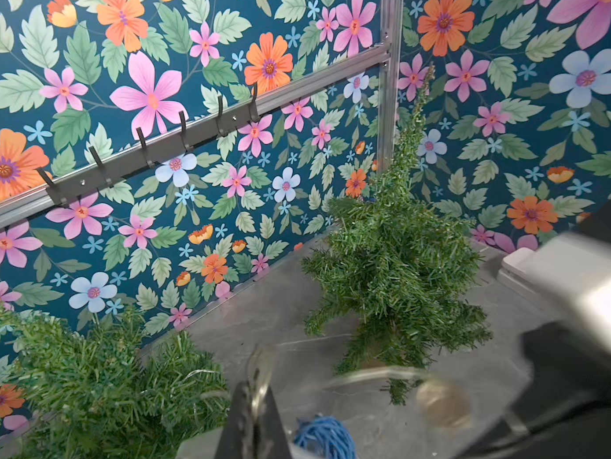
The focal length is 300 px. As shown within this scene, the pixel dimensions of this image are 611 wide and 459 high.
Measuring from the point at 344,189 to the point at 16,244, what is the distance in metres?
0.796

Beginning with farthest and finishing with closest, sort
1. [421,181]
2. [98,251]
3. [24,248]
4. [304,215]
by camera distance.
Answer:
[421,181], [304,215], [98,251], [24,248]

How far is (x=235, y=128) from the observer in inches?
24.59

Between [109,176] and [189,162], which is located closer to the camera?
[109,176]

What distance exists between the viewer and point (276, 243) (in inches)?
32.72

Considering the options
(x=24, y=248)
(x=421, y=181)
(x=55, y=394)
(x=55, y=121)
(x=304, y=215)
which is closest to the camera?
(x=55, y=394)

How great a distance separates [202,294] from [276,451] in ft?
2.363

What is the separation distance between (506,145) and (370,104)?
12.98 inches

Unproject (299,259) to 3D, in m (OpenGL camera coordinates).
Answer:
(-0.025, -0.078, -0.827)

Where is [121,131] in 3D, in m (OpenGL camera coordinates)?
(-0.326, 0.162, -0.475)

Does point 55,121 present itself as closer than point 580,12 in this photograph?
Yes

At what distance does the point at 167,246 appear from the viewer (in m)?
0.621

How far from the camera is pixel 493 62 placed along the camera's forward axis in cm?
68.0

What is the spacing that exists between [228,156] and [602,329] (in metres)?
0.614

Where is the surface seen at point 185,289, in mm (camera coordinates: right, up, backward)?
(-299, -139, -692)

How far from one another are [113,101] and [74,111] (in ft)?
0.203

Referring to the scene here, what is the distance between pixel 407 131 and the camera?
364mm

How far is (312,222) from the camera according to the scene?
89.5 cm

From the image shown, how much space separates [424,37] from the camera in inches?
29.52

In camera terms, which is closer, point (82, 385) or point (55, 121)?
point (82, 385)

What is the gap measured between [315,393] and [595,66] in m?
0.710

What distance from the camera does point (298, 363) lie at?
59.6 cm

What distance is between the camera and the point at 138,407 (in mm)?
255
